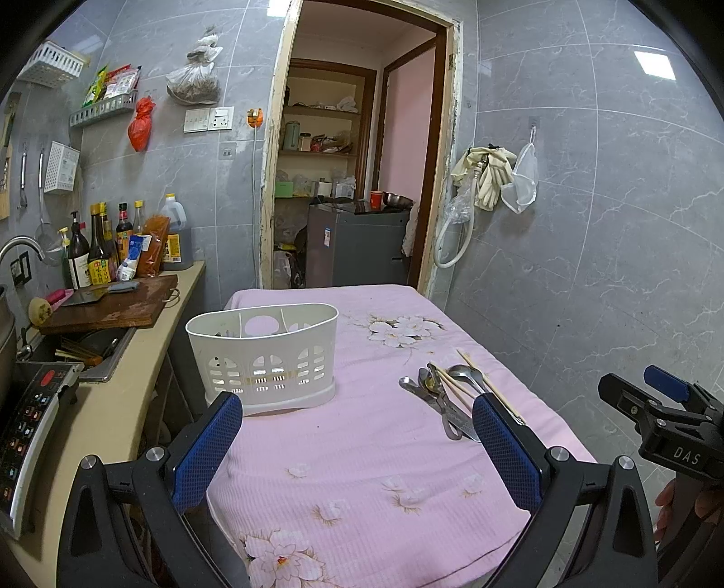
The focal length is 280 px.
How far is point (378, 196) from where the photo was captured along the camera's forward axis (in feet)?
4.916

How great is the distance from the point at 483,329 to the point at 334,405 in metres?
0.916

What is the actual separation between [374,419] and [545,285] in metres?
0.787

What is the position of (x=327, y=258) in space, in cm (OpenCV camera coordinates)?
(-16.5, -30.8, 150.3)

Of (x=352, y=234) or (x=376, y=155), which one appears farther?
(x=376, y=155)

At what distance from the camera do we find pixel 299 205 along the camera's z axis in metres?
2.046

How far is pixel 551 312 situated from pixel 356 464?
83.2 cm

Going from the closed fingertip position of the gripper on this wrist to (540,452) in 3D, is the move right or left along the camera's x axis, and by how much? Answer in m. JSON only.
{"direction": "right", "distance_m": 0.056}

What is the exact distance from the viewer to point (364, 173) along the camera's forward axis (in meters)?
2.053

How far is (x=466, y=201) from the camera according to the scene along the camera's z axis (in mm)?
965

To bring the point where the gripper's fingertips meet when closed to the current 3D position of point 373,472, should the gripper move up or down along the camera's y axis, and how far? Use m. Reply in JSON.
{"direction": "down", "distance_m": 0.138}

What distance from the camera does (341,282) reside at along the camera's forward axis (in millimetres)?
1512

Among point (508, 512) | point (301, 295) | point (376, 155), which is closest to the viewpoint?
point (508, 512)

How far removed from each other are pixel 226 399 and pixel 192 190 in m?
0.938

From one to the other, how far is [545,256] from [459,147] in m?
0.602

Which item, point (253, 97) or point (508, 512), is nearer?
point (508, 512)

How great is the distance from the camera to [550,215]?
0.723m

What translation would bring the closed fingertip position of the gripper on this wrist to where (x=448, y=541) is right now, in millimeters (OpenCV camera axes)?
(85, 175, 54)

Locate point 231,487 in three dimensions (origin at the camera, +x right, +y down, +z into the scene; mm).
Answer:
(-132, 180, 229)

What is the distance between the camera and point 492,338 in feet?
3.430

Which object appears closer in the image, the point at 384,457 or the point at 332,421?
the point at 384,457

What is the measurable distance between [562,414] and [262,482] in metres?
0.936

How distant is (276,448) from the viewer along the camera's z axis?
29.4cm

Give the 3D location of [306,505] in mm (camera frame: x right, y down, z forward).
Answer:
(-49, 182, 218)

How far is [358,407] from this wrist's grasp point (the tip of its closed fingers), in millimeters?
261

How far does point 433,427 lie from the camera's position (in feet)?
1.121

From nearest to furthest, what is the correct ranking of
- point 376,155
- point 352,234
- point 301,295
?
point 301,295
point 352,234
point 376,155
